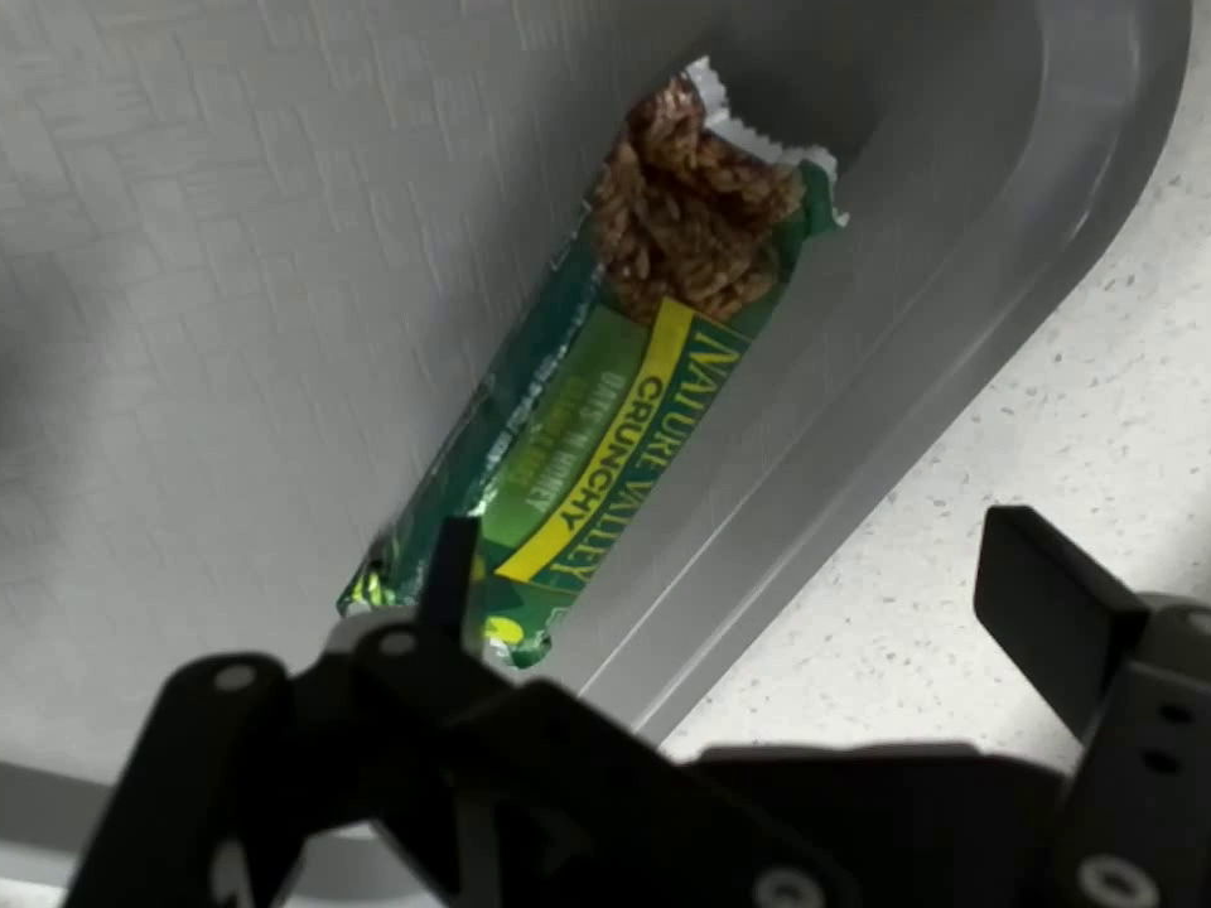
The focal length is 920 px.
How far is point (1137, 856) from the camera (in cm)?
7.1
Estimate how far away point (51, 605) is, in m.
0.201
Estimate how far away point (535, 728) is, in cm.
9.1
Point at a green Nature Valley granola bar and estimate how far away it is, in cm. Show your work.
Location: (620, 355)
Opposite edges: (515, 329), (682, 444)
Size in pixels = √((682 − 515)² + (444 − 329)²) = 203 px
True size ≈ 4.1 cm
Distance from the camera = focal length × true size / size in pixels = 920 × 4.1 / 203 = 18.6 cm
